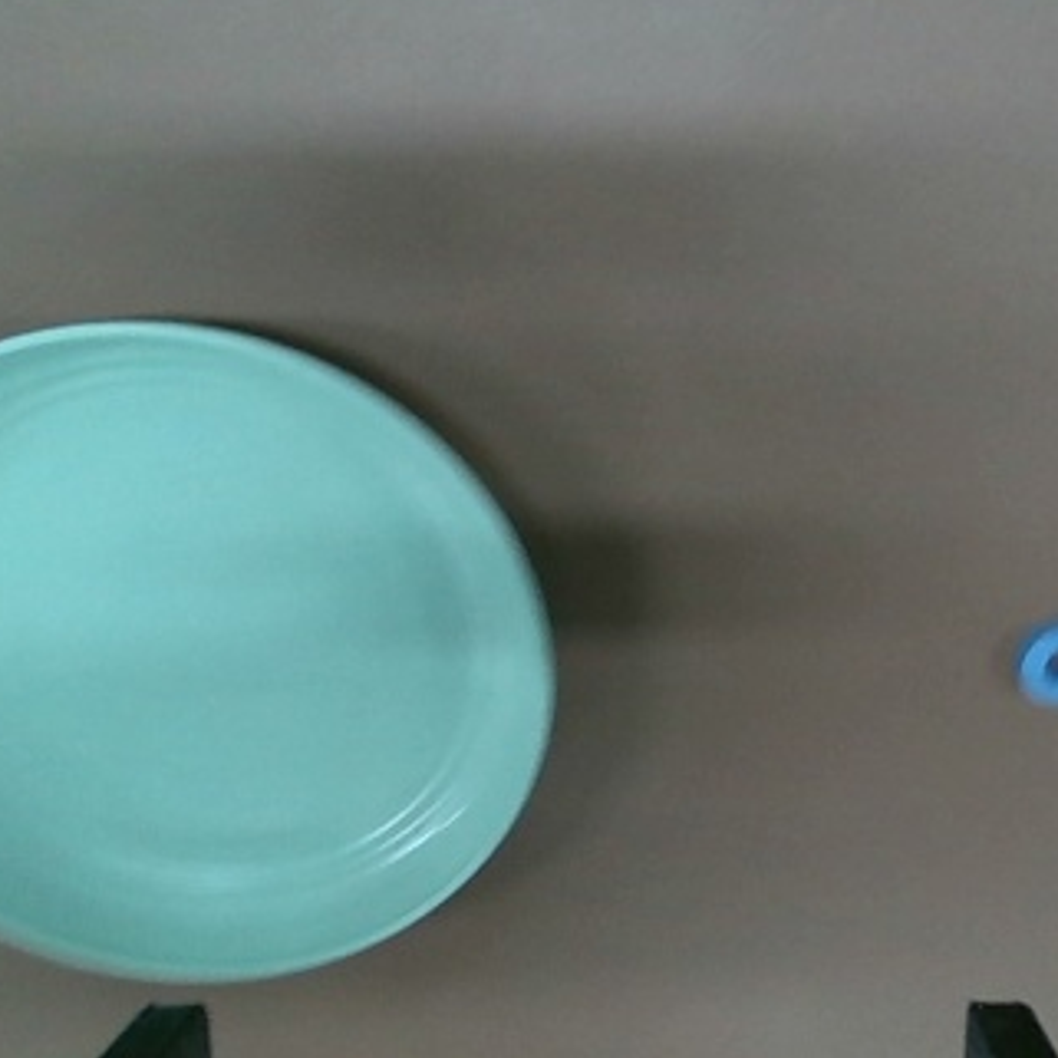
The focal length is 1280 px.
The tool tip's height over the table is 0.211 metres.
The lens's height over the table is 0.339 metres.
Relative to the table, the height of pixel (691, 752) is 0.000 metres.
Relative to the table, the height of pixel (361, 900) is 0.018 metres.
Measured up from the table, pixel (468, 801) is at 0.015 metres.
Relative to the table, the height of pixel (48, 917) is 0.021 metres.
